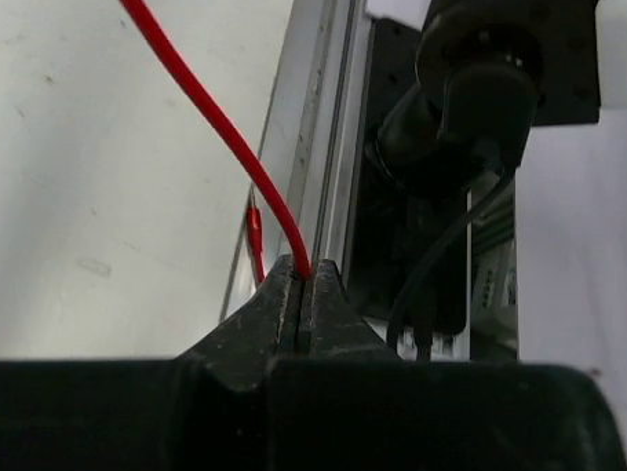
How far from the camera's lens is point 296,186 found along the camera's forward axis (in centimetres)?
29.8

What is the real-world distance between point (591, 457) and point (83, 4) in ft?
1.019

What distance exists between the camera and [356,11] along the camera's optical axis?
1.158 ft

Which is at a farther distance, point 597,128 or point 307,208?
point 597,128

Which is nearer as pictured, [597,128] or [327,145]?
[327,145]

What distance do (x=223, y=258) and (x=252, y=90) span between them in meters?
0.099

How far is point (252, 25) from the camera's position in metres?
0.312

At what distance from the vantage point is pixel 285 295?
11.3cm

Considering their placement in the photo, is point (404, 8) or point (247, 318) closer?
point (247, 318)

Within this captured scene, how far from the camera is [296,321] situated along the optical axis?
10.0 centimetres

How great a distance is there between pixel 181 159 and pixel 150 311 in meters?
0.077

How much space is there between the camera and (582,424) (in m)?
0.032

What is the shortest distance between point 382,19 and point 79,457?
350 millimetres

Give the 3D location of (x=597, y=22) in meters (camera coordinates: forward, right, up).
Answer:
(0.174, 0.095, 0.071)

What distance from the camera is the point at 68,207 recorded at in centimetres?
24.0

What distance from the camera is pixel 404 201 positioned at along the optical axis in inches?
11.74

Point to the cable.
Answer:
(175, 68)

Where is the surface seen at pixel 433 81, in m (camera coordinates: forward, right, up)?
(0.218, 0.049, 0.063)
